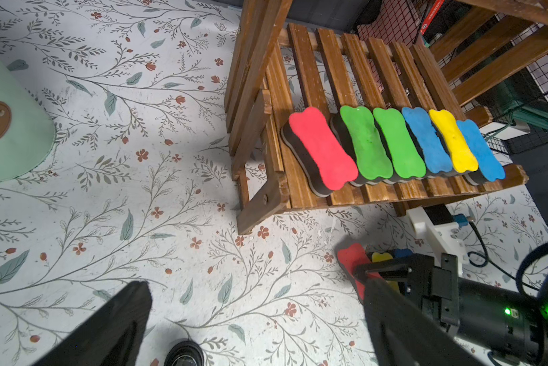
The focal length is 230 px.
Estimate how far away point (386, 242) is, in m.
0.369
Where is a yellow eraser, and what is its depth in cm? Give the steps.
Location: (464, 161)
Edges: (440, 110), (468, 171)
Span in the image = sqrt((468 - 440)^2 + (171 - 110)^2) = 67 px
Actual span ≈ 6.8 cm
Distance = focal length * actual span / span in the image = 230 * 6.8 / 67 = 23.3 cm
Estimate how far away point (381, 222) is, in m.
0.381
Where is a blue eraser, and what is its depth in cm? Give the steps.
Location: (417, 117)
Edges: (413, 108), (443, 172)
Span in the image = sqrt((443 - 413)^2 + (172 - 108)^2) = 71 px
Actual span ≈ 6.9 cm
Distance = focal length * actual span / span in the image = 230 * 6.9 / 71 = 22.4 cm
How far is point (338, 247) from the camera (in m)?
0.341
